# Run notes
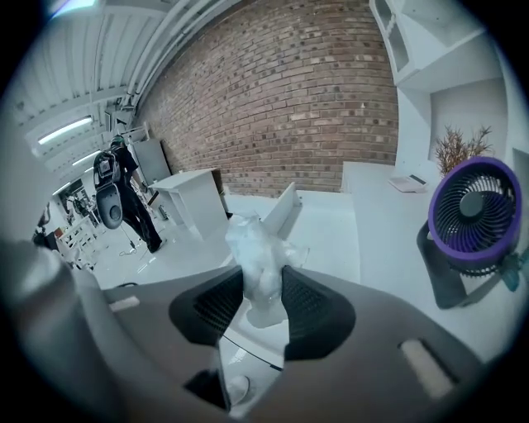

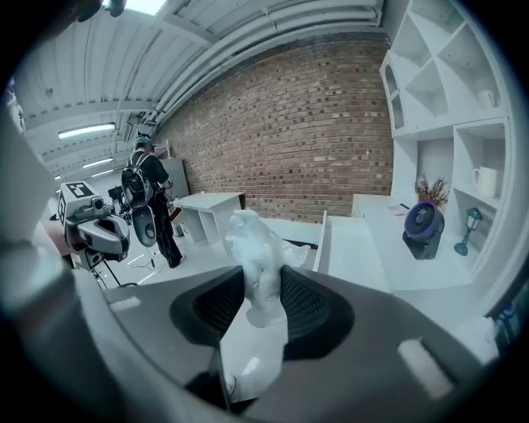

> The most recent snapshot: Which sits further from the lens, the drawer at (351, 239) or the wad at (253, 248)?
drawer
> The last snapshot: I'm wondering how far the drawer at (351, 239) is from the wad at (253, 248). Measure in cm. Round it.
77
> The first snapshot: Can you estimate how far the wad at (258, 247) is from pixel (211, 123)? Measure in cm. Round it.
161
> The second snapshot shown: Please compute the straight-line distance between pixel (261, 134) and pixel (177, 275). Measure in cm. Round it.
205
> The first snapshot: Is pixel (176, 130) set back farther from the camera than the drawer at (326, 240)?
Yes
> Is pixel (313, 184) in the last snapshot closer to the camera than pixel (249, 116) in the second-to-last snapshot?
No
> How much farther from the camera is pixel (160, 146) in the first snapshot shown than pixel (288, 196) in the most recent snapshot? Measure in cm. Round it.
36
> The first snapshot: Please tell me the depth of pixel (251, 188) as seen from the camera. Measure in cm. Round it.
142
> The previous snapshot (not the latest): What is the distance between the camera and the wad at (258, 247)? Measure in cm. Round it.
10
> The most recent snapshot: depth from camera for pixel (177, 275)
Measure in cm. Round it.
129
